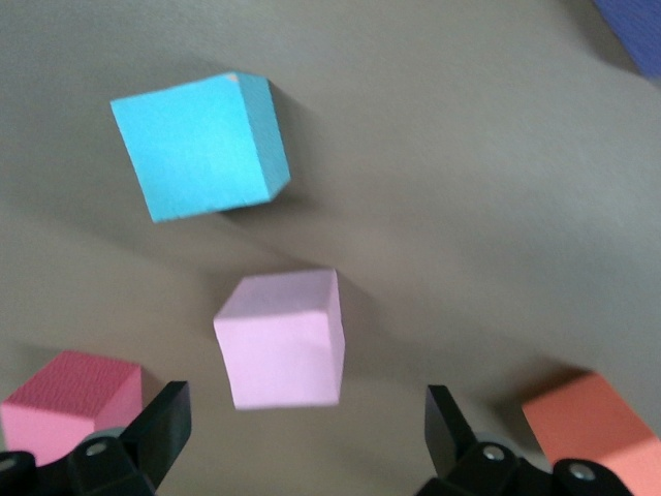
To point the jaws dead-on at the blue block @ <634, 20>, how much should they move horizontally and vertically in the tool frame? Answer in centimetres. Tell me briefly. You'd move 15.4 centimetres to the right and 17.0 centimetres up.
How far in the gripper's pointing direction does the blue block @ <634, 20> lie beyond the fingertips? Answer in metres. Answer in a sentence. The forward offset of the blue block @ <634, 20> from the gripper's fingertips along the gripper's pointing direction is 0.042 metres.
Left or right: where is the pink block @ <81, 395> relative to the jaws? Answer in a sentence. For alignment with the pink block @ <81, 395>, the direction of travel is left.
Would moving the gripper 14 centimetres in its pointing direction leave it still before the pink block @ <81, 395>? No
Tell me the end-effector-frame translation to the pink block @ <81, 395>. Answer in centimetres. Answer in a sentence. The gripper should go 15.9 centimetres to the left, 4.2 centimetres down and 9.7 centimetres forward.
